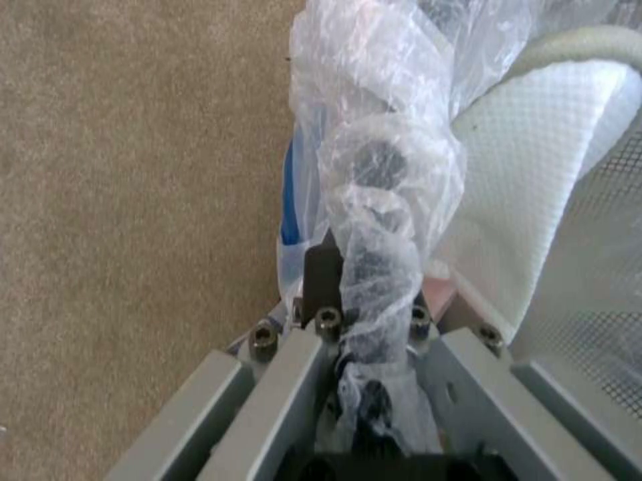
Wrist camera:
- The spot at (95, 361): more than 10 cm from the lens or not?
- Yes
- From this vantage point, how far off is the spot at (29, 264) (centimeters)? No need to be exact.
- Approx. 30 cm
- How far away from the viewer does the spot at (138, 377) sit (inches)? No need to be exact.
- Approx. 12 in
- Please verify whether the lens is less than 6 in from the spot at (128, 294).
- No
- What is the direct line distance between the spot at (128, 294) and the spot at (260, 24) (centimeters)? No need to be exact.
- Approx. 27 cm
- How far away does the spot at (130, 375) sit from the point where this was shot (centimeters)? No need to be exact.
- Approx. 32 cm
